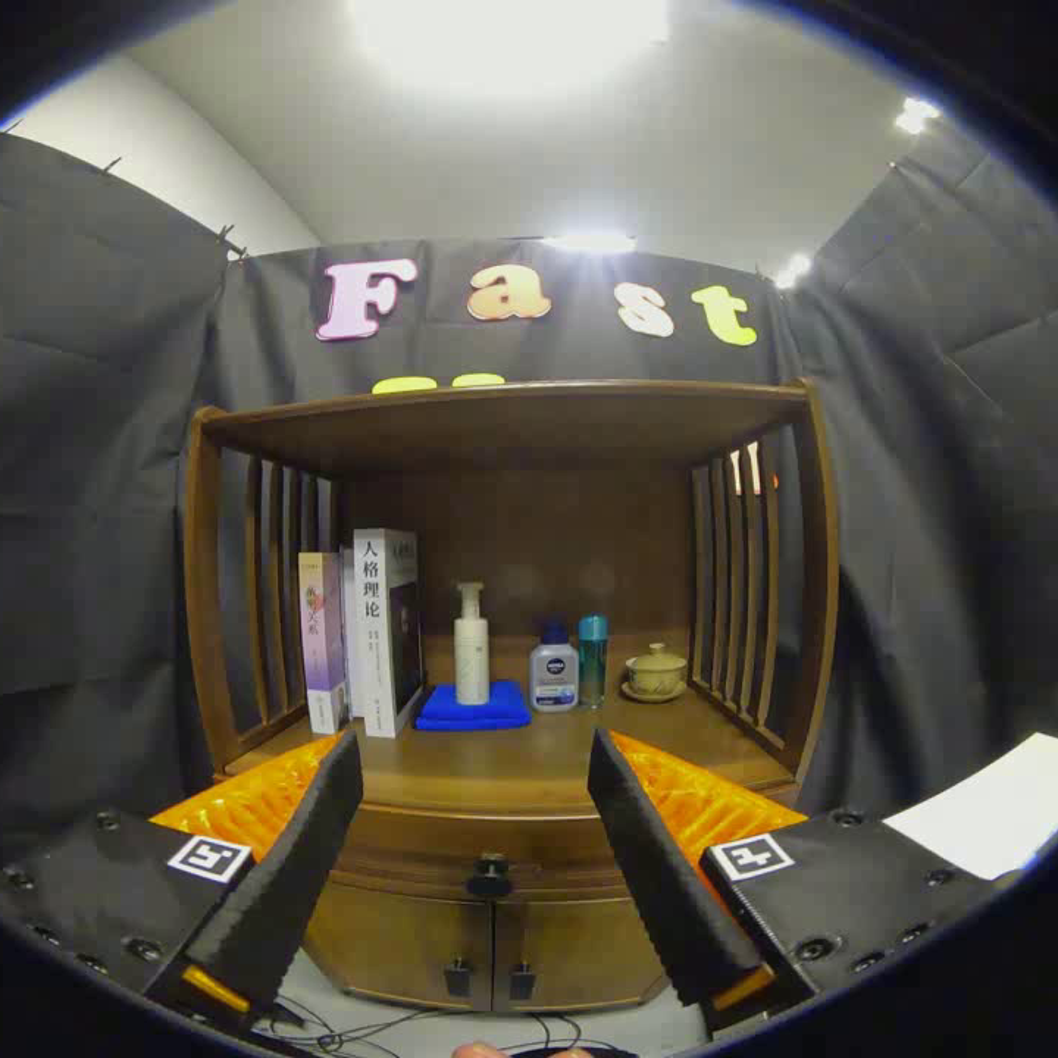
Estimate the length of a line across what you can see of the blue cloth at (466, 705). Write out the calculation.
Real span ≈ 12.3 cm
Endpoints: (422, 705), (525, 705)
Span in the image = 525 − 422 = 103 px
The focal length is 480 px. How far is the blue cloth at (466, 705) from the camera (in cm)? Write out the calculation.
Distance = focal length × real span ÷ span in the image = 480 × 12.3 ÷ 103 = 57.3 cm
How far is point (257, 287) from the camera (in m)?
1.147
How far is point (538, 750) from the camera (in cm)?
46.0
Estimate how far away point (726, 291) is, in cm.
132.5
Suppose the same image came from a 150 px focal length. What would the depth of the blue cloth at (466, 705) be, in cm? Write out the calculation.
Distance = focal length × real span ÷ span in the image = 150 × 12.3 ÷ 103 = 17.9 cm
